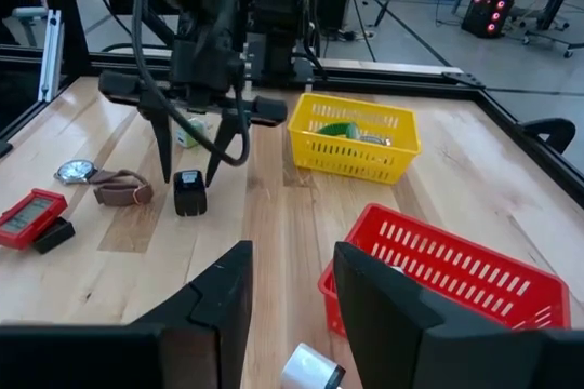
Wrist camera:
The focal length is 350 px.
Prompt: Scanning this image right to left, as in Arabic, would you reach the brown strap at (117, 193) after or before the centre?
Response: After.

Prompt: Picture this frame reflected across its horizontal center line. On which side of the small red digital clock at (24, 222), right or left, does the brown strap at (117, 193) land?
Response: Right.

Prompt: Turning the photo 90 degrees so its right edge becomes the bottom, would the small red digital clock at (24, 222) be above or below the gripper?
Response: Above.

